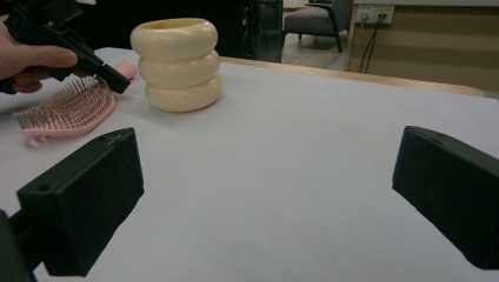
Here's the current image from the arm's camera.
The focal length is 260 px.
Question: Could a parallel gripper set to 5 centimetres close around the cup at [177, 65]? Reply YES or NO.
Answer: NO

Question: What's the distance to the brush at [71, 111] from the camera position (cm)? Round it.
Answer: 31 centimetres

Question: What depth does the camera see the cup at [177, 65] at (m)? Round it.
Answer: 0.29 metres

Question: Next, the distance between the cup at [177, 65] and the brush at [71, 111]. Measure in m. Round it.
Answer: 0.15 metres

